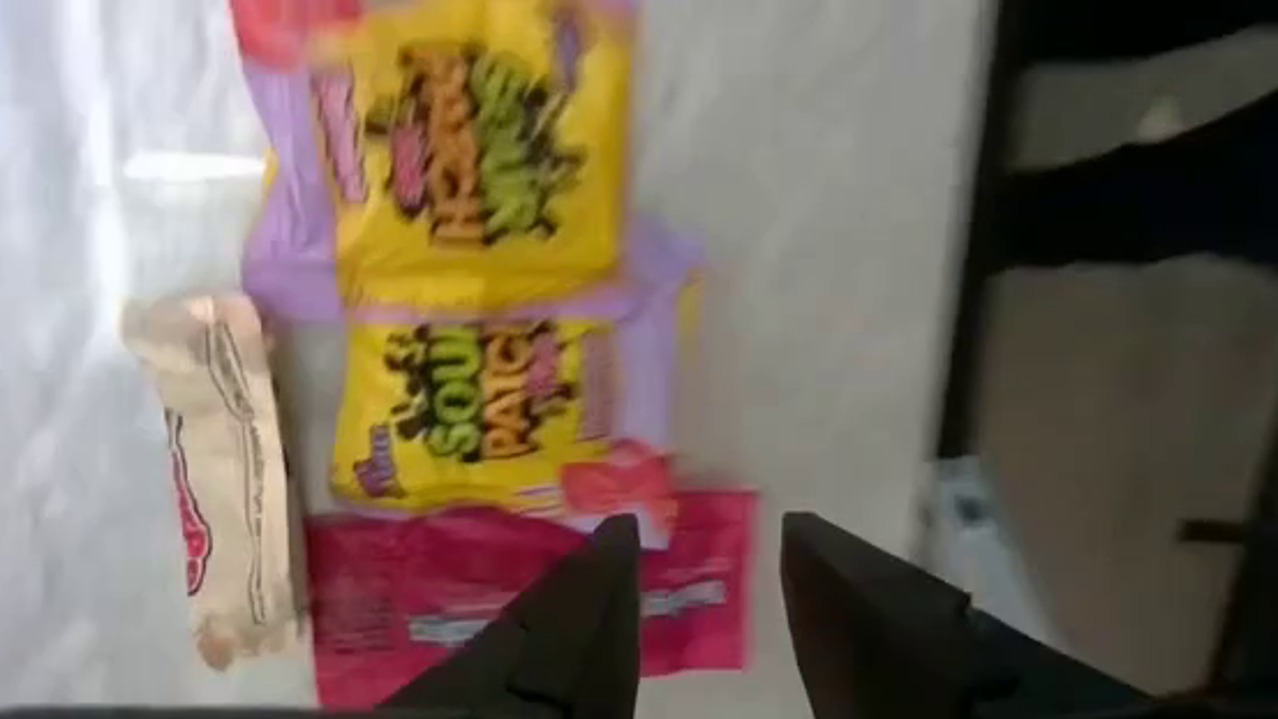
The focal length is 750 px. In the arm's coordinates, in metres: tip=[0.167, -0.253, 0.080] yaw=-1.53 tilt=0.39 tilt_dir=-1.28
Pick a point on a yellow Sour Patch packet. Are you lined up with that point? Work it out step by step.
Yellow Sour Patch packet: pixel (479, 401)
Spot straight below the gripper: (571, 440)
Error right in the picture ≈ -0.021 m
Error up in the picture ≈ 0.011 m
Picture right, in the arm's axes = (cos(yaw), sin(yaw)) = (cos(-1.53), sin(-1.53)) = (0.041, -0.999)
Picture up, in the arm's axes = (-sin(yaw), cos(yaw)) = (0.999, 0.041)
Move = error right × picture right + error up × picture up = -0.021 × (0.041, -0.999) + 0.011 × (0.999, 0.041) = (0.010, 0.021) m
Target = tip + move = (0.167, -0.253) + (0.010, 0.021) = (0.177, -0.232) m
Length of the move = √(0.010² + 0.021²) = 0.023 m
Lined up (within 0.02 m)? 0.023 ≥ 0.02, so no
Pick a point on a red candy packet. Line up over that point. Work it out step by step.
Red candy packet: pixel (417, 579)
Spot straight below the gripper: (571, 440)
Error right in the picture ≈ -0.036 m
Error up in the picture ≈ -0.031 m
Picture right, in the arm's axes = (cos(yaw), sin(yaw)) = (cos(-1.53), sin(-1.53)) = (0.041, -0.999)
Picture up, in the arm's axes = (-sin(yaw), cos(yaw)) = (0.999, 0.041)
Move = error right × picture right + error up × picture up = -0.036 × (0.041, -0.999) + (-0.031) × (0.999, 0.041) = (-0.032, 0.035) m
Target = tip + move = (0.167, -0.253) + (-0.032, 0.035) = (0.135, -0.218) m
Length of the move = √((-0.032)² + 0.035²) = 0.047 m
Already lined up (within 0.02 m)? 0.047 ≥ 0.02, so no
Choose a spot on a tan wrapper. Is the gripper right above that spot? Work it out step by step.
Tan wrapper: pixel (197, 338)
Spot straight below the gripper: (571, 440)
Error right in the picture ≈ -0.072 m
Error up in the picture ≈ 0.027 m
Picture right, in the arm's axes = (cos(yaw), sin(yaw)) = (cos(-1.53), sin(-1.53)) = (0.041, -0.999)
Picture up, in the arm's axes = (-sin(yaw), cos(yaw)) = (0.999, 0.041)
Move = error right × picture right + error up × picture up = -0.072 × (0.041, -0.999) + 0.027 × (0.999, 0.041) = (0.024, 0.073) m
Target = tip + move = (0.167, -0.253) + (0.024, 0.073) = (0.191, -0.180) m
Length of the move = √(0.024² + 0.073²) = 0.077 m
Lined up (within 0.02 m)? 0.077 ≥ 0.02, so no
